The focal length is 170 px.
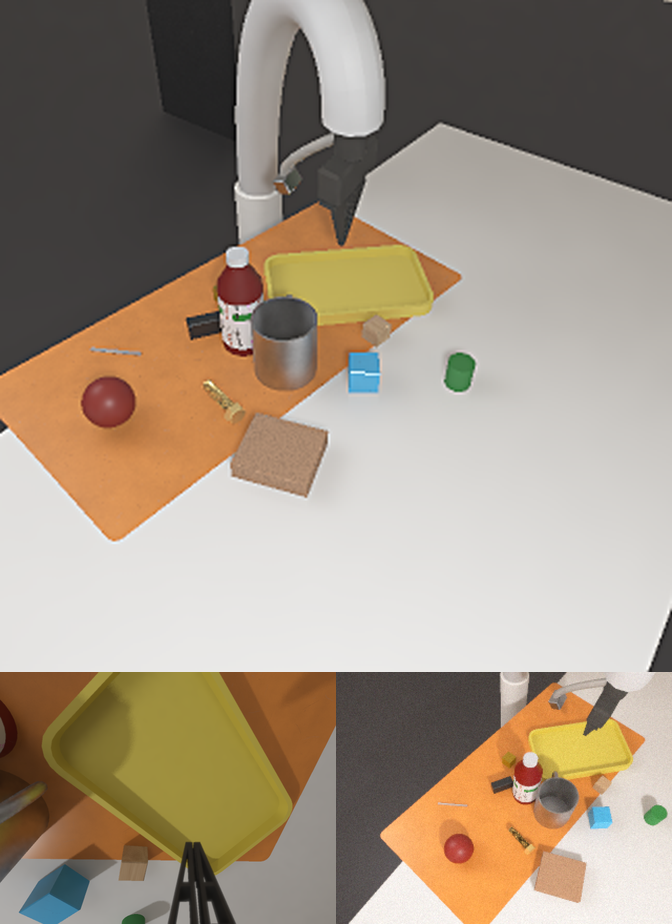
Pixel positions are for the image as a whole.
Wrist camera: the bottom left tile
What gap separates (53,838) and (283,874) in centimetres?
37.0

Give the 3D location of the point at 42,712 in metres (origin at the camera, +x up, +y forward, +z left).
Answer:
(0.074, 0.161, 0.107)

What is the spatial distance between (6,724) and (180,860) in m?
0.215

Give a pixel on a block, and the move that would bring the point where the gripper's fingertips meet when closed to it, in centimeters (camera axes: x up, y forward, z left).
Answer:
[56, 896], offset (-7.5, 9.1, 13.2)

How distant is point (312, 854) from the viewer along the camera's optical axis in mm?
291

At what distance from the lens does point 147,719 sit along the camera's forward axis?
0.169 m

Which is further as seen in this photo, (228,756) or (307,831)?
(307,831)

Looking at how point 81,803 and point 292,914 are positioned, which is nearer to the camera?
point 81,803

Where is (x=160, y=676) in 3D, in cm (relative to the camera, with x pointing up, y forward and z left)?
(10.8, 15.6, 0.6)

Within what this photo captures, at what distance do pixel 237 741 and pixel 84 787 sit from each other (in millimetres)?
165

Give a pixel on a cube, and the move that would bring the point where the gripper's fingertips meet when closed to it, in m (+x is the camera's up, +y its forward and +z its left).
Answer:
(133,863), offset (-0.046, 0.099, 0.054)

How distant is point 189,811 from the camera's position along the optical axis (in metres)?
0.217

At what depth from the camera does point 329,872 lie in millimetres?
322

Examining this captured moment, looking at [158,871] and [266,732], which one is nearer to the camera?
[266,732]

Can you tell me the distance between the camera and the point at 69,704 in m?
0.144

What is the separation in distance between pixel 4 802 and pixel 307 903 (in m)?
0.534

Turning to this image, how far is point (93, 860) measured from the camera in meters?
0.233

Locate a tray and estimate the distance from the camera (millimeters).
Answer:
(170,762), 188 millimeters

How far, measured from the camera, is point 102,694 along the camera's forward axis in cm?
15.7

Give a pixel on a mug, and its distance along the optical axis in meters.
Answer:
[3, 839], 0.139 meters

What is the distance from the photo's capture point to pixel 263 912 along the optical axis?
0.346 meters
